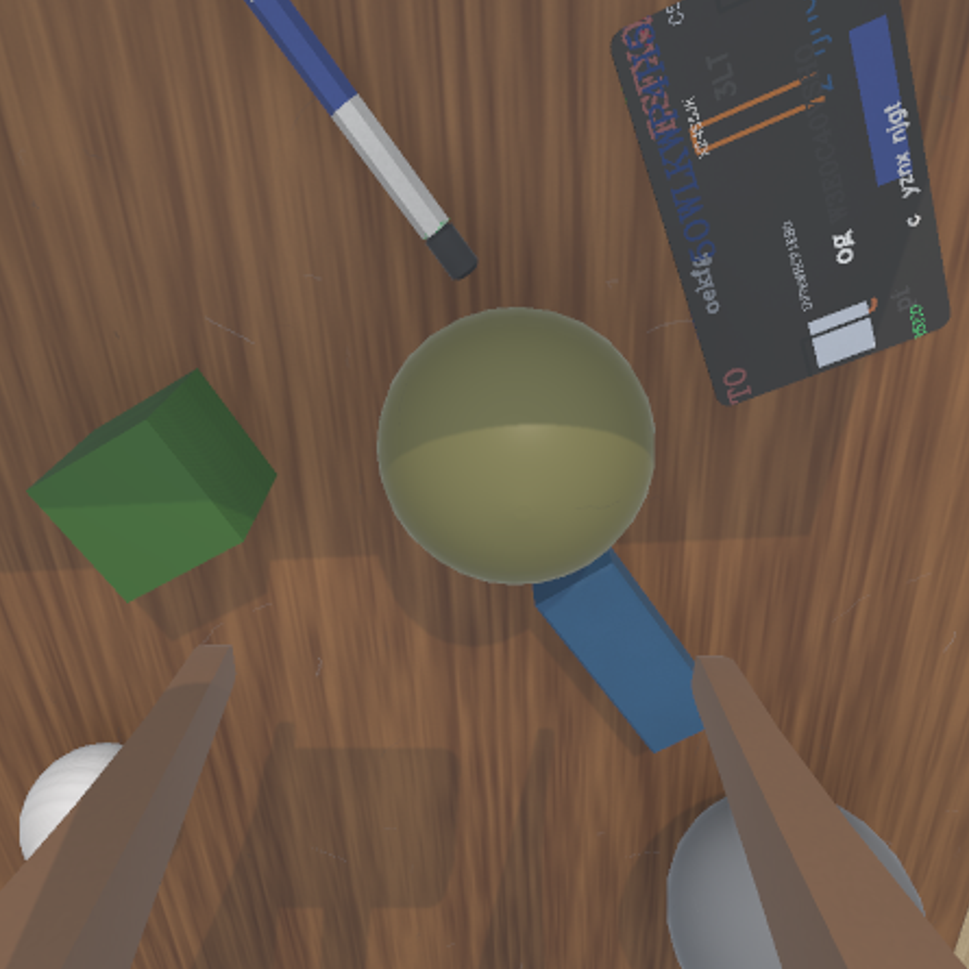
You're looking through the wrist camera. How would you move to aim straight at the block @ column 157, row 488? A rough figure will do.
6 cm to the left, 0 cm up
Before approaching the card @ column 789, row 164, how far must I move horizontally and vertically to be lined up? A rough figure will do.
7 cm to the right, 6 cm up
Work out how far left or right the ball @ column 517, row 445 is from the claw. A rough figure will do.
1 cm to the right
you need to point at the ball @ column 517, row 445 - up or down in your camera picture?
up
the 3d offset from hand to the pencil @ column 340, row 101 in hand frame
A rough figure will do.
3 cm to the left, 8 cm up, 8 cm forward
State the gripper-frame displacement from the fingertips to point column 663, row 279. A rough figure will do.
4 cm to the right, 4 cm up, 8 cm forward
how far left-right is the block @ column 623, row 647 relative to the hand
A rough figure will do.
4 cm to the right
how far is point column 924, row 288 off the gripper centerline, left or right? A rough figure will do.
10 cm to the right
